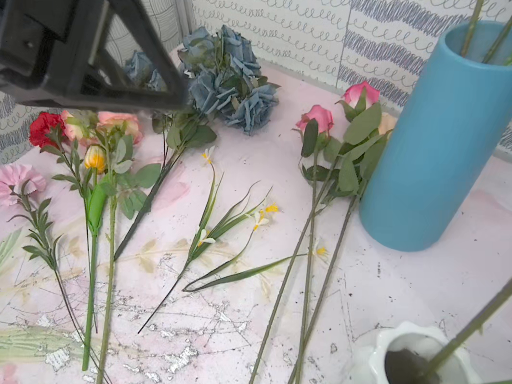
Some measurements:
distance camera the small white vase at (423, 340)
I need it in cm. About 17.8 cm
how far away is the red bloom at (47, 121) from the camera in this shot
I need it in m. About 0.549 m
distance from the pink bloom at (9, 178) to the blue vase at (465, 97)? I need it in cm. About 56.1 cm
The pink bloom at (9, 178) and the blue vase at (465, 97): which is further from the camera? The pink bloom
